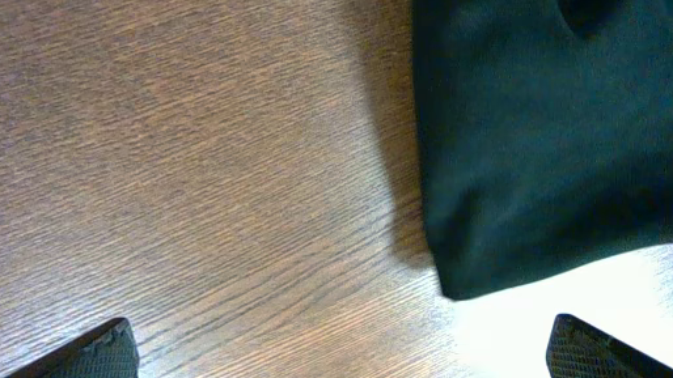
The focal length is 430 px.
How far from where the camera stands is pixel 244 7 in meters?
0.161

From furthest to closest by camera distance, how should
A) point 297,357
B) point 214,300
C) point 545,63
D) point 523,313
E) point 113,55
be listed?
point 523,313
point 297,357
point 214,300
point 545,63
point 113,55

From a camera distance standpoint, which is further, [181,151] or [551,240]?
[551,240]

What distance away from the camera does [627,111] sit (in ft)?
0.646

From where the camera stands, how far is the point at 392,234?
0.211 meters

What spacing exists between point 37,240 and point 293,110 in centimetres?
11.3

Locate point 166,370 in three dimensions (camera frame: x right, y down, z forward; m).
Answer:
(-0.080, 0.086, 0.201)

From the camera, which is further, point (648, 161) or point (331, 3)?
point (648, 161)

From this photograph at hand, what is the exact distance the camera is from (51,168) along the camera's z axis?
16.1cm

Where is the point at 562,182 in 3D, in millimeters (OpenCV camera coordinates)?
(111, -3, 205)

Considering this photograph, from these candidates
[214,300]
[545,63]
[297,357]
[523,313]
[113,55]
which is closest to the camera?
[113,55]

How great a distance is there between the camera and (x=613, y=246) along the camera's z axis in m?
0.217

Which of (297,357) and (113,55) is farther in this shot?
(297,357)

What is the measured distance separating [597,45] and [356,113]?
108 mm

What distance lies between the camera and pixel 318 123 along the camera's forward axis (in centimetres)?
18.3

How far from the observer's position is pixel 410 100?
19.0 centimetres

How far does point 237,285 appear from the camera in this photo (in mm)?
197

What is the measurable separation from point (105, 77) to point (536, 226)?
0.202 metres

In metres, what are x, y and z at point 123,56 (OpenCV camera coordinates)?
(-0.077, -0.048, 0.156)

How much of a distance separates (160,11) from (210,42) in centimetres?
2.0

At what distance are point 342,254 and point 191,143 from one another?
86mm

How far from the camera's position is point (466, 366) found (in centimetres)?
25.5

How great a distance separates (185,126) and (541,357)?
0.257 meters
